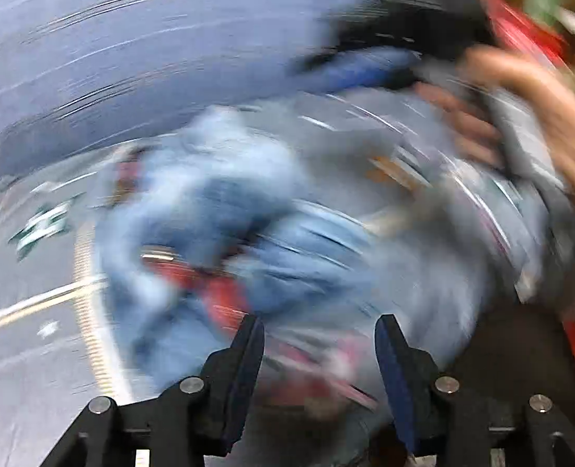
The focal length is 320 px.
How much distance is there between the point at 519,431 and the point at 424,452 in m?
0.026

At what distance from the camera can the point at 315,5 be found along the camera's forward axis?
21.99 inches

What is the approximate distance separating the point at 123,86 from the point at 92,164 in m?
0.147

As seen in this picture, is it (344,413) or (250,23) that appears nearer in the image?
(344,413)

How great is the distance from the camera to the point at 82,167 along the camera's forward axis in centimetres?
41.9

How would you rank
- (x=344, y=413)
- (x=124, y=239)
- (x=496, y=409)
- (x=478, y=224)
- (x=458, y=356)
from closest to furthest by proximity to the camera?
1. (x=496, y=409)
2. (x=124, y=239)
3. (x=344, y=413)
4. (x=458, y=356)
5. (x=478, y=224)

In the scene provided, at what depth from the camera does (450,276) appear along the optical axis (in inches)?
11.75

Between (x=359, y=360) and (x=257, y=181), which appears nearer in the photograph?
(x=257, y=181)

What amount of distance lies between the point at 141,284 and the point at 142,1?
518mm

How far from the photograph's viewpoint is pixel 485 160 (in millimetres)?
195

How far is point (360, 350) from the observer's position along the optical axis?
9.67 inches

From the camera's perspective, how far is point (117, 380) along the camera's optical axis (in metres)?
0.210

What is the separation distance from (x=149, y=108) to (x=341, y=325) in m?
0.476

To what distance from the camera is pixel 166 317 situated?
0.177 m

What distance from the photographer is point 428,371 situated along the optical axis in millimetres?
81

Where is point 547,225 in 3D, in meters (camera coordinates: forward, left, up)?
(0.417, -0.439, 0.017)

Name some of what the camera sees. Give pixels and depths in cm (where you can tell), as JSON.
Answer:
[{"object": "grey patterned blanket", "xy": [7, 357]}, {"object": "light blue jeans", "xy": [226, 220], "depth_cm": 20.4}]

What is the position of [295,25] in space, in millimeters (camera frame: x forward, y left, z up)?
(557, -7, 420)
